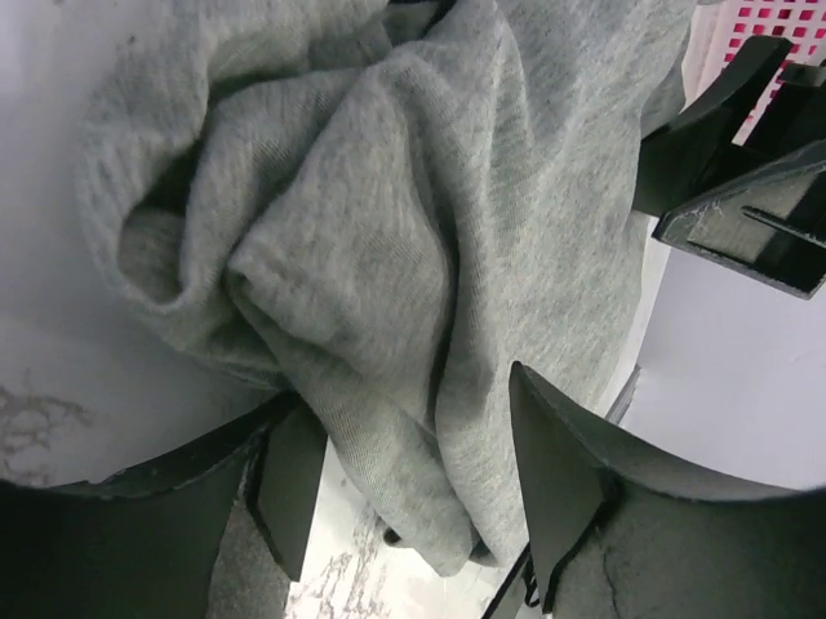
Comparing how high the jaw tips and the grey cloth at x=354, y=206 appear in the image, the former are lower.
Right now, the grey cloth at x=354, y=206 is 7.2 cm from the gripper tips.
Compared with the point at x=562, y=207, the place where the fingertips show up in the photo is lower.
